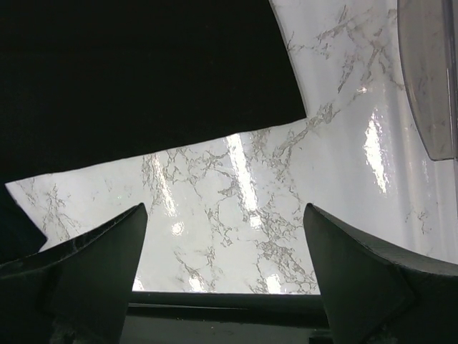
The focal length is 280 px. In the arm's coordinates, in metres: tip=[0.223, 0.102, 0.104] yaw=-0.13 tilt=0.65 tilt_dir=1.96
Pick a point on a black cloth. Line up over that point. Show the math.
Black cloth: at (113, 80)
Spot straight below the gripper: (265, 165)
Gap right in the picture ≈ -0.140 m
Gap up in the picture ≈ 0.067 m
Picture right, in the arm's axes = (cos(yaw), sin(yaw)) = (cos(-0.13), sin(-0.13)) = (0.992, -0.130)
Picture up, in the arm's axes = (-sin(yaw), cos(yaw)) = (0.130, 0.992)
Move = gap right × picture right + gap up × picture up = -0.140 × (0.992, -0.130) + 0.067 × (0.130, 0.992) = (-0.130, 0.085) m
New position = tip + move = (0.223, 0.102) + (-0.130, 0.085) = (0.093, 0.187) m
Distance to move = √((-0.130)² + 0.085²) = 0.155 m
Lined up already (within 0.02 m)? 0.155 ≥ 0.02, so no
